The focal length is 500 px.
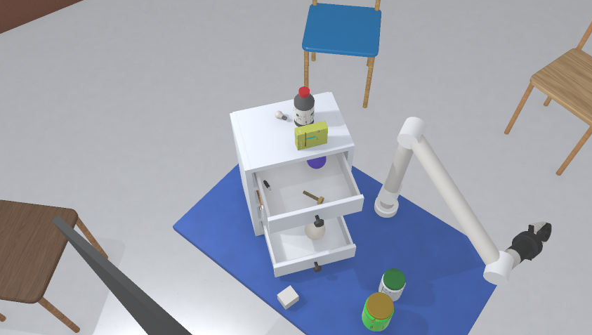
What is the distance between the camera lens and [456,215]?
1.30 meters

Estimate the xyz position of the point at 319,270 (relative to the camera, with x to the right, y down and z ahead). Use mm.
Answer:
(73, 317, 1536)

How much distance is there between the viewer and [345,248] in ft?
5.03

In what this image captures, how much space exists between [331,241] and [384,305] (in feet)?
0.97

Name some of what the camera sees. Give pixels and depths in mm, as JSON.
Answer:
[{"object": "ball", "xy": [314, 232], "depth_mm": 1578}, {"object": "block", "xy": [288, 297], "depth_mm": 1502}, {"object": "box", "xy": [311, 135], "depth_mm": 1347}]

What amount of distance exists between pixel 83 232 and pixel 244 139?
1340 millimetres

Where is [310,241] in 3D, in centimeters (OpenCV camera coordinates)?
(4.5, 24.1, 162.3)

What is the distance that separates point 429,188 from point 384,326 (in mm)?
1525

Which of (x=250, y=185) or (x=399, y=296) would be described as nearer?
(x=250, y=185)

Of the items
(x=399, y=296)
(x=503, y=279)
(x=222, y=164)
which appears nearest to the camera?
(x=503, y=279)

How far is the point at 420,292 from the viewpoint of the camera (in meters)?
1.54

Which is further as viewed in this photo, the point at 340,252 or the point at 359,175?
the point at 359,175

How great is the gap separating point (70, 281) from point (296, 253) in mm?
1522

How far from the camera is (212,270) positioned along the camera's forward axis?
8.460ft

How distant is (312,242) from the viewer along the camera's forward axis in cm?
162.2

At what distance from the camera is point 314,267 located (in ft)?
5.23

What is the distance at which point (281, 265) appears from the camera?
4.937 ft

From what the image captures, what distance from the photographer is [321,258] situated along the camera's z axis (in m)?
1.53
